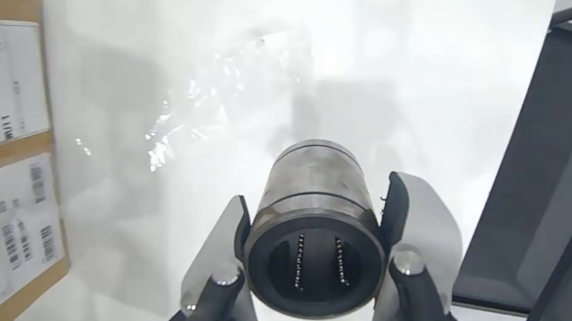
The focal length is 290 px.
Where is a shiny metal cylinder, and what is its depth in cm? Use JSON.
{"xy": [303, 271], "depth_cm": 10.9}
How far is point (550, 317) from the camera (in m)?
0.50
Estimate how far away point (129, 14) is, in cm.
18.5
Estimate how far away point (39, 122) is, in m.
0.21
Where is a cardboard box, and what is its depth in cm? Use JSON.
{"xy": [3, 232], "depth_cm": 19.7}
